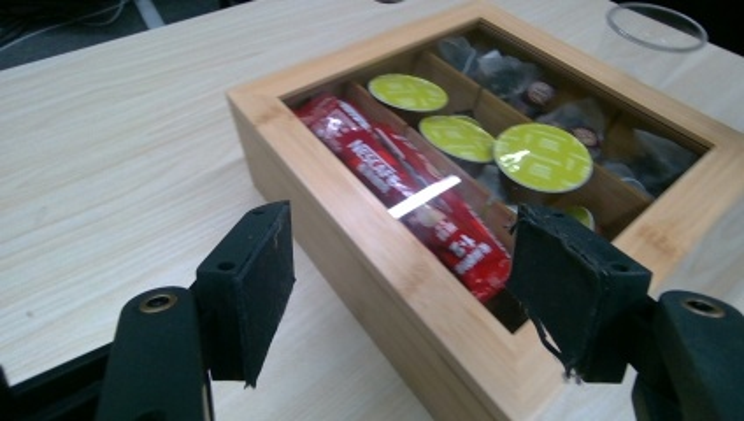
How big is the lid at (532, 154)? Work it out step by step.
Real size: about 5.4 cm
Endpoints: (495, 142), (590, 174)
Size in the image = sqrt((590 - 495)^2 + (174 - 142)^2) = 100 px
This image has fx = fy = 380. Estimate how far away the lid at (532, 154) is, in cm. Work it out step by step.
Depth = focal length * real size / size in the image = 380 * 5.4 / 100 = 20.5 cm
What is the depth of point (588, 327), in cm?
7.1
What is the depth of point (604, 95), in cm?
25.6
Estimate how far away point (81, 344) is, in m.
0.22
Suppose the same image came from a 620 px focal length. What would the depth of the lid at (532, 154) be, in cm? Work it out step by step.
Depth = focal length * real size / size in the image = 620 * 5.4 / 100 = 33.5 cm
